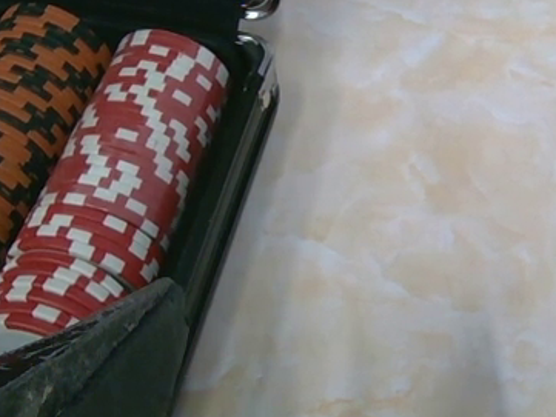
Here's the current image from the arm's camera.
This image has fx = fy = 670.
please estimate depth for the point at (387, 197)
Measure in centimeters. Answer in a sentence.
Measured from the camera, the point at (387, 197) is 23.9 centimeters away.
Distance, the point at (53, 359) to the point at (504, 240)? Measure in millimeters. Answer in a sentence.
distance from the point at (53, 359) to the point at (504, 240) is roughly 165 millimeters
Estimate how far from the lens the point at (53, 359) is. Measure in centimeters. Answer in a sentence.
Measured from the camera, the point at (53, 359) is 10.3 centimeters away.
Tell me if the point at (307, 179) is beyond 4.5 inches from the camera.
Yes
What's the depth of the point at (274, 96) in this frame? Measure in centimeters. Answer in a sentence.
The depth of the point at (274, 96) is 24.6 centimeters.
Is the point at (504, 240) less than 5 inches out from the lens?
No
